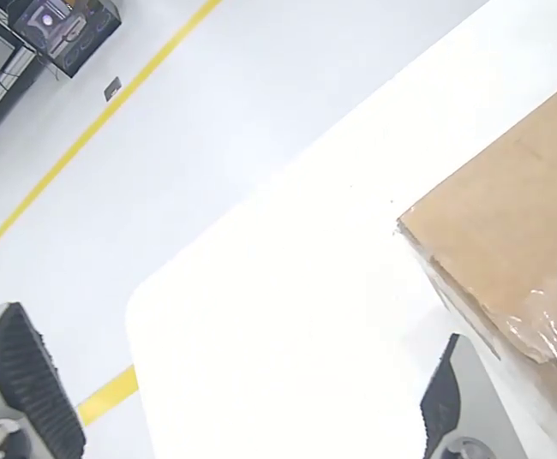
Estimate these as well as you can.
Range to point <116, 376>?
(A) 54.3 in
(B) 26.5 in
A
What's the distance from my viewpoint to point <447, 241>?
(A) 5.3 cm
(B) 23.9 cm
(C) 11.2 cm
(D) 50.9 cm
B
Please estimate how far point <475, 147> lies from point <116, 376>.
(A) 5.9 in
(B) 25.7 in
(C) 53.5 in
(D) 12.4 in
C
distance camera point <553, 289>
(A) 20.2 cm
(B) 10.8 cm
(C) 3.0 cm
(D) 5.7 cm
A
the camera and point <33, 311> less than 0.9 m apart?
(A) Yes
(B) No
B
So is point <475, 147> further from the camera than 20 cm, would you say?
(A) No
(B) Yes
B
